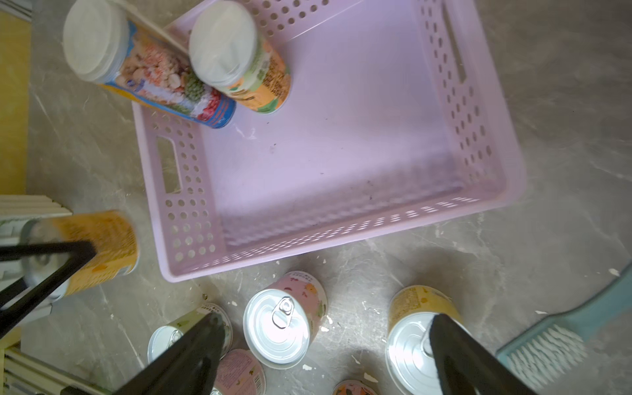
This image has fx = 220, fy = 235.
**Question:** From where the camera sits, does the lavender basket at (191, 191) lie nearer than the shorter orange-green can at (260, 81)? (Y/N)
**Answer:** N

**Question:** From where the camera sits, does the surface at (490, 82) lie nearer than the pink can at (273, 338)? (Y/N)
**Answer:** Y

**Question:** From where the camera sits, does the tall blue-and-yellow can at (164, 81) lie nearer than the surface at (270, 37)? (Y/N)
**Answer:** Y

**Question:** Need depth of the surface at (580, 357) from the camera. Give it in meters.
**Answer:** about 0.199 m

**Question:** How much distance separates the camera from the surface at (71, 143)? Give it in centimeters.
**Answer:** about 41.8 cm

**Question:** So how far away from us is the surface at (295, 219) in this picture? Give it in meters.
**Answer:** about 0.285 m

